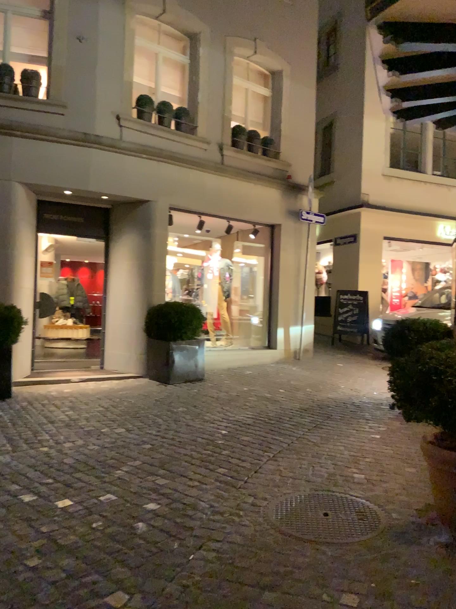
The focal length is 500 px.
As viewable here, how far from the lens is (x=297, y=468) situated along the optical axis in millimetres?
3670

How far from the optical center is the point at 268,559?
2.46m

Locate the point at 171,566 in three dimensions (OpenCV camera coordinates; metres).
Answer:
(-0.27, 1.27, 2.39)

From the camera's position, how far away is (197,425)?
4734 mm

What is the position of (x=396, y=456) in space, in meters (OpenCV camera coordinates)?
(1.32, 1.24, 3.93)

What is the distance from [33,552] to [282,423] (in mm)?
2796

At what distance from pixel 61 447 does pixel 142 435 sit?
692 mm

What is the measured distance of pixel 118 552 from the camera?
8.22 feet

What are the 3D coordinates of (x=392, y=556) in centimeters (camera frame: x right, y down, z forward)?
(81, 128, 249)

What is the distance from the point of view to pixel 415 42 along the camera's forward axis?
11.2 feet

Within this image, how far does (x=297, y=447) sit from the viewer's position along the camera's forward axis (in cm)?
415

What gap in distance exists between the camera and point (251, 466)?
3707 millimetres

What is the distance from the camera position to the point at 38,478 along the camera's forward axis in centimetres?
338

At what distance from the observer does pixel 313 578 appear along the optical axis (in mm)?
2293

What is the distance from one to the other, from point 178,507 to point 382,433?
2261 millimetres
